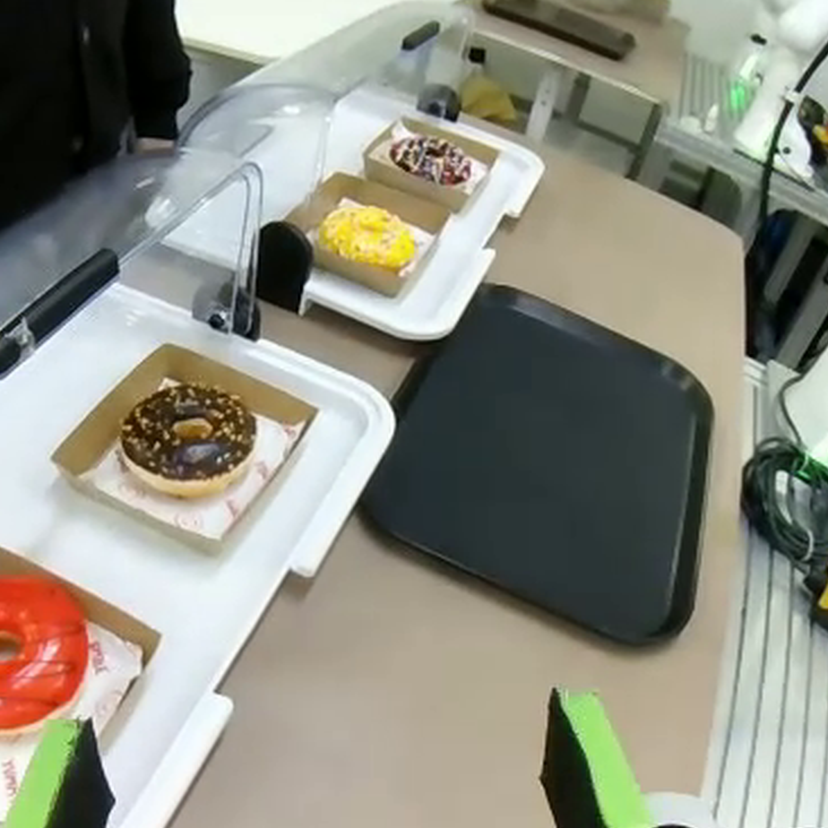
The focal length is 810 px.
If the red donut at <10, 636> and the yellow donut at <360, 234> were towed in a line straight toward the camera, would the red donut at <10, 636> be in front?
A: no
B: yes
Answer: B
Which direction word would mislead someone about where the red donut at <10, 636> is relative to the dark sprinkled donut at <191, 433>, left or right?
A: right
B: left
Answer: A
